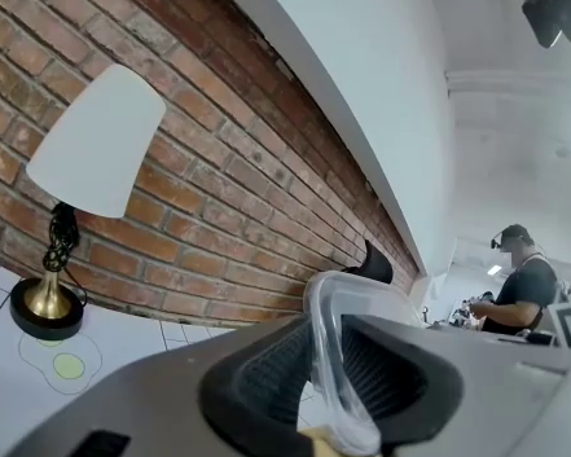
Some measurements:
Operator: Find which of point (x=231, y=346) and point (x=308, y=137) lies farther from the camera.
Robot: point (x=308, y=137)
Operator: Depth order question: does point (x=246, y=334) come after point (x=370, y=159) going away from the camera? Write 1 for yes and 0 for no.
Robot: 0
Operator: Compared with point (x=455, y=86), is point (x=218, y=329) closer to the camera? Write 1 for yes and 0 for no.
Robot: 1
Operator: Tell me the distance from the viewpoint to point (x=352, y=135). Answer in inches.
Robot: 21.9
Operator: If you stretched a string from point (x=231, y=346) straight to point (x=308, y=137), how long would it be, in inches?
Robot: 23.8
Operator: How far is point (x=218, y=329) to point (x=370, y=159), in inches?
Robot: 28.3
